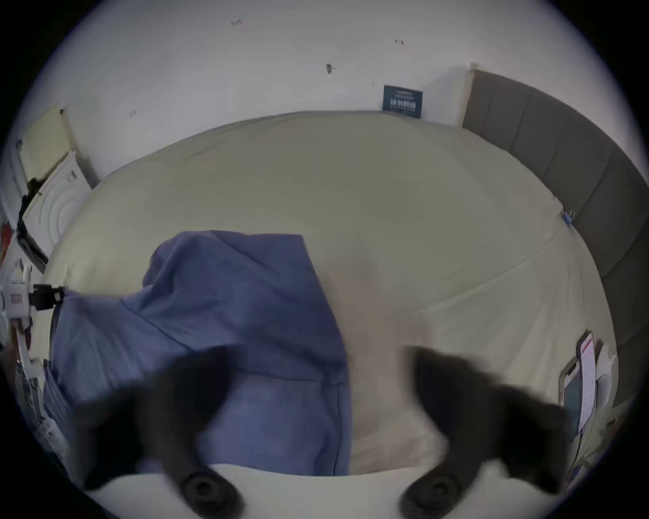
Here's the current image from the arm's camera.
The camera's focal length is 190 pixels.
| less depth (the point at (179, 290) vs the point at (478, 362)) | the point at (478, 362) |
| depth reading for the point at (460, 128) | 0.51 meters |
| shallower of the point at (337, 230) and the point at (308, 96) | the point at (337, 230) |
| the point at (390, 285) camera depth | 0.15 meters |
